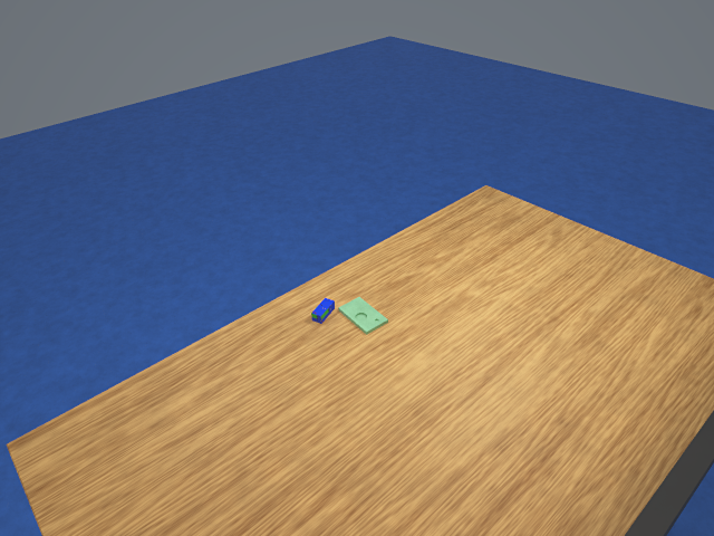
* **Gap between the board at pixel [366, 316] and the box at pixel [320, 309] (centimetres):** 1 cm
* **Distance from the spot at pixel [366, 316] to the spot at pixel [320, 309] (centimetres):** 10 cm
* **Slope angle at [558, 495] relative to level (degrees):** 0°
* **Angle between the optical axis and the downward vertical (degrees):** 53°
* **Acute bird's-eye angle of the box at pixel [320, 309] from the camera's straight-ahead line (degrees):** 30°
